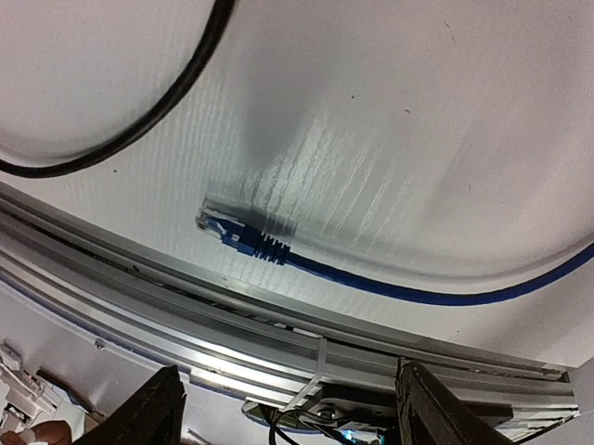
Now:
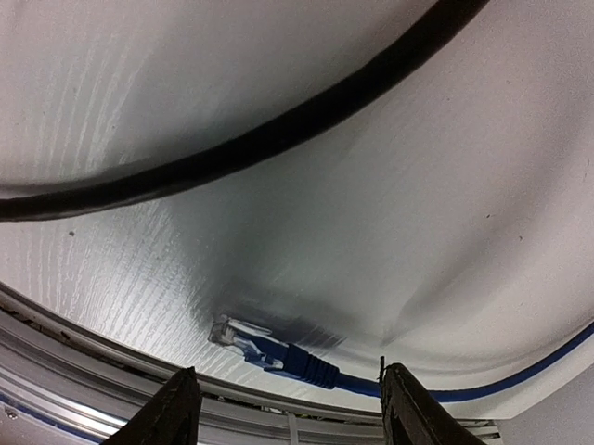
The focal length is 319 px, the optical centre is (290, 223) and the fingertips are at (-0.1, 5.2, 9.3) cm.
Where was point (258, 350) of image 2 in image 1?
[223, 229]
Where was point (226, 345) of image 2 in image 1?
[205, 229]
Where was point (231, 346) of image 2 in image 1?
[209, 229]
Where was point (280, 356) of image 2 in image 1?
[237, 232]
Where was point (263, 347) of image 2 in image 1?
[226, 226]
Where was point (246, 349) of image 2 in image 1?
[218, 231]
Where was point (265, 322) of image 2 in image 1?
[233, 212]
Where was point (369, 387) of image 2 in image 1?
[329, 271]
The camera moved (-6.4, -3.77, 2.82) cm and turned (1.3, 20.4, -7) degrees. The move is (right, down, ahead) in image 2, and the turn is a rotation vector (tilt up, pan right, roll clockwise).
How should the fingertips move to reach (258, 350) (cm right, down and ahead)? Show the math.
Same point in image 1: (223, 229)
Lens distortion: small
With the camera's turn undone = (223, 229) rotated by (-1.3, -20.4, 7) degrees = (88, 221)
Shift in x = 88 − 258 = -170 px
Pixels from centre = 88 − 290 = -202 px
Depth = (focal length × move right − pixels from centre × move ahead) ÷ shift = (319 × (-6.4) − (-202) × 2.82) ÷ (-170) = (-2041.6 − (-569.64)) ÷ (-170) = -1471.96 ÷ (-170) = 8.7 cm
Right of the camera ≈ -0.9 cm
Down from the camera ≈ 3.7 cm
From the fingertips = (right, down, depth) − fingertips = (-0.9, 3.7, 8.7) − (-0.1, 5.2, 9.3) = (-0.8, -1.5, -0.6) cm
Would closing now pinch that exact spot? maybe
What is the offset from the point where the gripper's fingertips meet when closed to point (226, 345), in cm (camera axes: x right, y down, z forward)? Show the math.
Same point in image 1: (205, 229)
Lens distortion: small
With the camera's turn undone = (205, 229) rotated by (-1.3, -20.4, 7) degrees = (64, 218)
Shift in x = 64 − 226 = -162 px
Pixels from centre = 64 − 290 = -226 px
Depth = (focal length × move right − pixels from centre × move ahead) ÷ shift = (319 × (-6.4) − (-226) × 2.82) ÷ (-162) = (-2041.6 − (-637.32)) ÷ (-162) = -1404.28 ÷ (-162) = 8.7 cm
Right of the camera ≈ -1.8 cm
Down from the camera ≈ 3.5 cm
From the fingertips = (right, down, depth) − fingertips = (-1.8, 3.5, 8.7) − (-0.1, 5.2, 9.3) = (-1.7, -1.7, -0.6) cm
Would closing now pinch that exact spot? no
